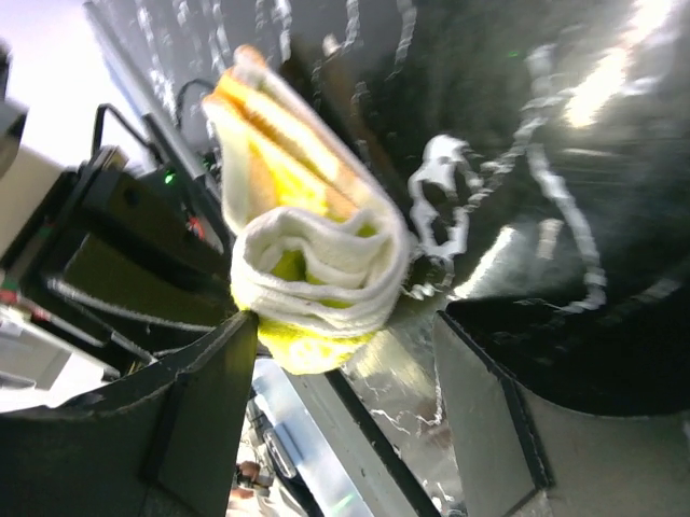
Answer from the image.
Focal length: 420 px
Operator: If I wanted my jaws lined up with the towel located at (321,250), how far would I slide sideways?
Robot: 7 millimetres left
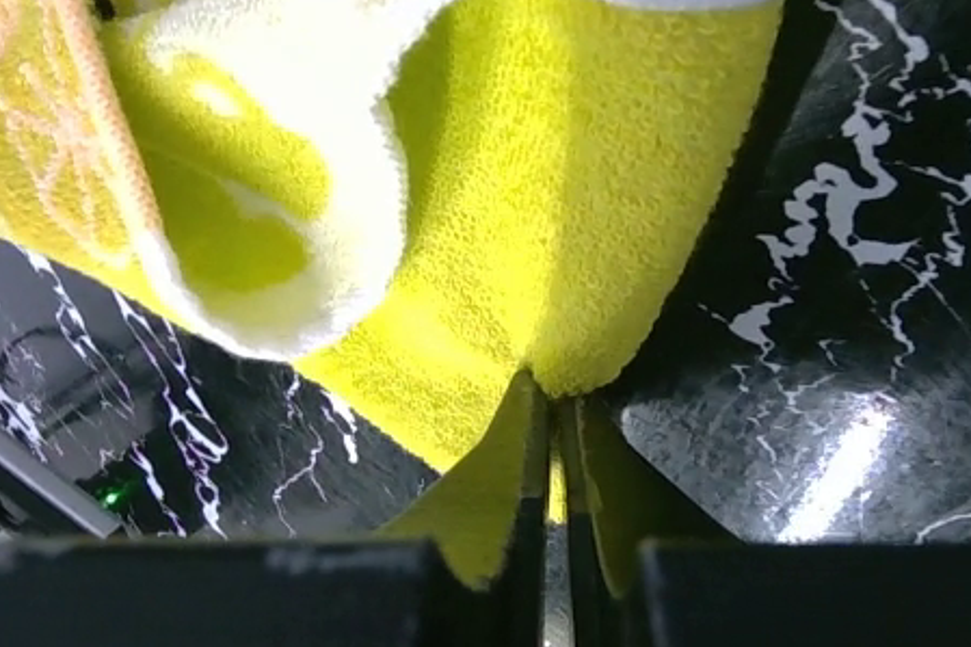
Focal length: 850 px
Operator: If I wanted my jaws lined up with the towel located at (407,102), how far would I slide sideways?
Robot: 19 millimetres left
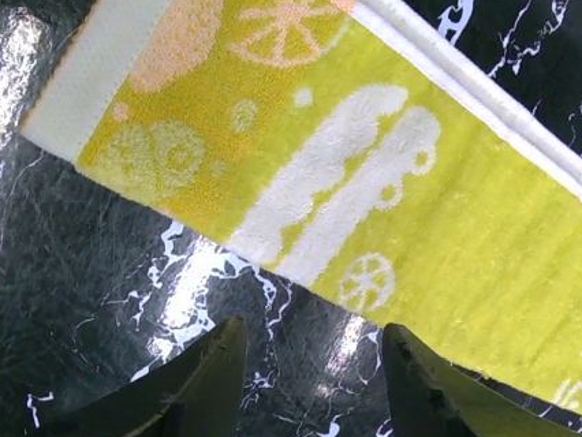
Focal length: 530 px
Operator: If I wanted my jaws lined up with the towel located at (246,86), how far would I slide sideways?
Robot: 27 millimetres left
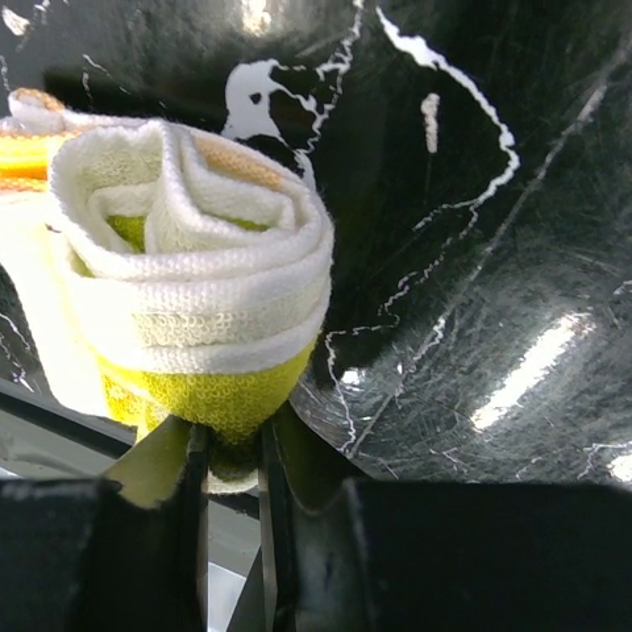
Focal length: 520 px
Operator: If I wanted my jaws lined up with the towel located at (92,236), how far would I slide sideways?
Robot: 26 millimetres left
